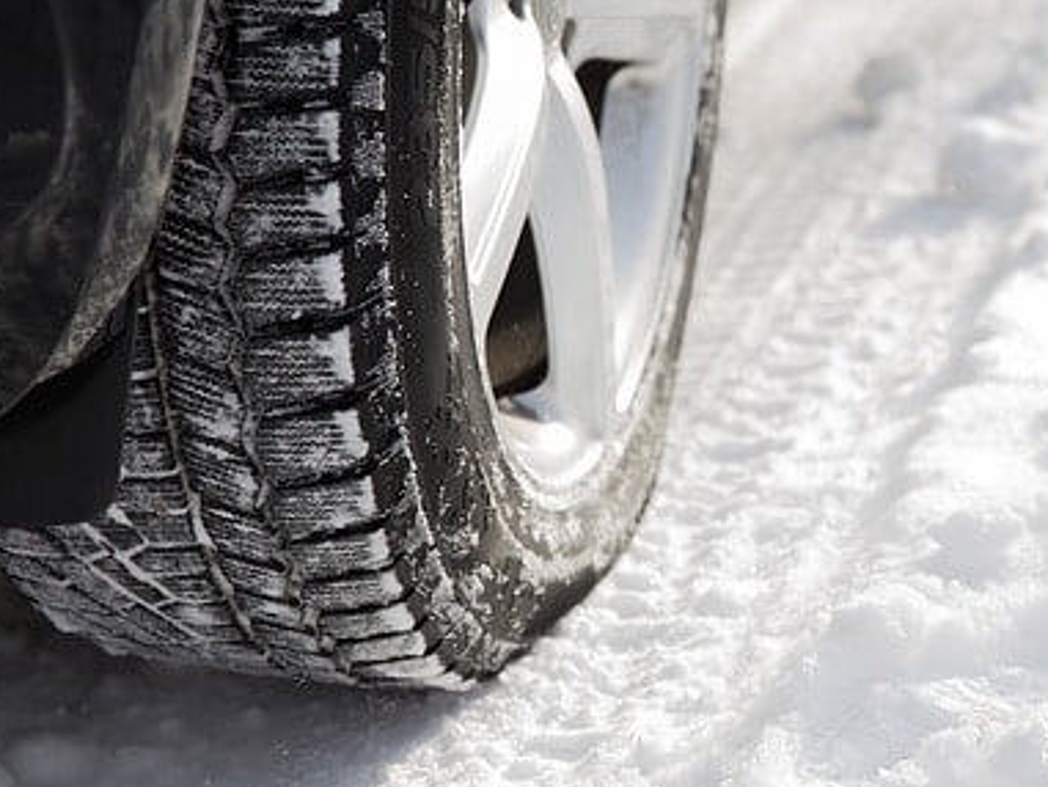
The real-world length of the wheel spoke at (576, 260) comes to approximately 0.19m.
The wheel spoke at (576, 260) is at a depth of 1.56m.
